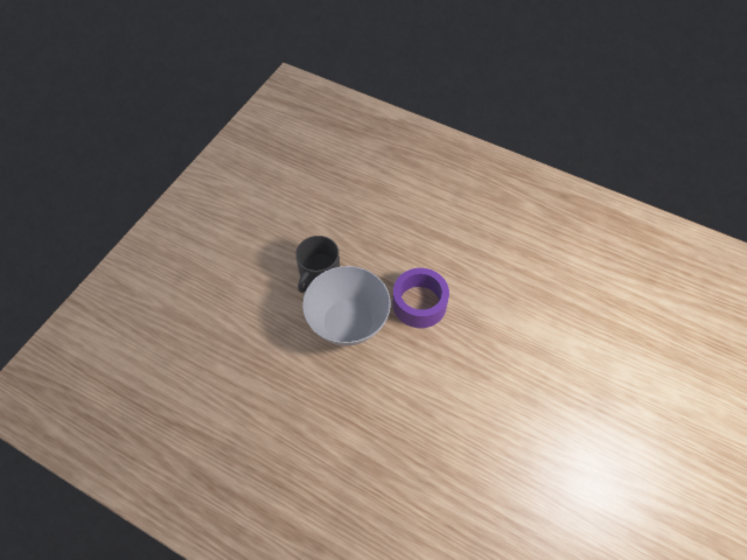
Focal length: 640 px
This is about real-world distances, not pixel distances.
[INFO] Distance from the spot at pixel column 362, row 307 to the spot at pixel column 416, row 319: 11.1 cm
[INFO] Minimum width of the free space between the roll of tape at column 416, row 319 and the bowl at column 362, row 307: 1.6 cm
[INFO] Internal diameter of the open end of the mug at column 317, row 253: 7.6 cm
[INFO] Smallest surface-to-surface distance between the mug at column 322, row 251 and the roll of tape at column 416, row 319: 11.3 cm
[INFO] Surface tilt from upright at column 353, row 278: 22°
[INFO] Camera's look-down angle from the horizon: 59°
